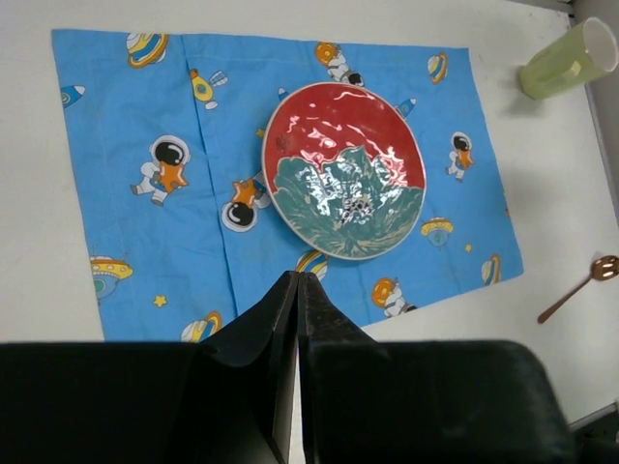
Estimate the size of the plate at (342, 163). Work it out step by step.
Real span: about 21.2 cm
Edge pixels: (303, 88), (384, 251)
Apparent span = sqrt((384 - 303)^2 + (251 - 88)^2) = 182 px
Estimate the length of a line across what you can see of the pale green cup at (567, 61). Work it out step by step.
Real span: about 7.5 cm
Edge pixels: (555, 41), (581, 83)
Apparent span = sqrt((581 - 555)^2 + (83 - 41)^2) = 49 px
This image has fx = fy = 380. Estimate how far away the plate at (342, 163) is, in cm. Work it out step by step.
Distance = focal length * real span / apparent span = 380 * 21.2 / 182 = 44.3 cm
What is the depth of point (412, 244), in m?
0.490
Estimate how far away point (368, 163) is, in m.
0.471
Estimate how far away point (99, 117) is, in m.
0.366
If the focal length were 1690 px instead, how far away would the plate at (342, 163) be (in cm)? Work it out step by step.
Distance = focal length * real span / apparent span = 1690 * 21.2 / 182 = 196.9 cm
